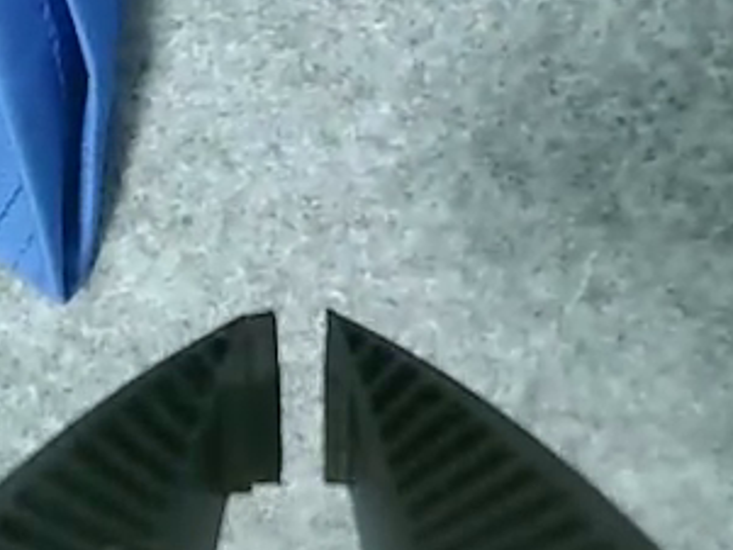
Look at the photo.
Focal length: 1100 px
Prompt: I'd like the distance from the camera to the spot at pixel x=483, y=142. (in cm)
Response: 15.1 cm.

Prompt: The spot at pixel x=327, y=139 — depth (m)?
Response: 0.155 m.

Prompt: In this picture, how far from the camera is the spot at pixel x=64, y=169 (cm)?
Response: 15.8 cm.

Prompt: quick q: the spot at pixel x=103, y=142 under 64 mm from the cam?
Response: No.

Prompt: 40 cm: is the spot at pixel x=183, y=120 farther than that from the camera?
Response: No.

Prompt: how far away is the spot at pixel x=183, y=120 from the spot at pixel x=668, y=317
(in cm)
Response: 7.4 cm.

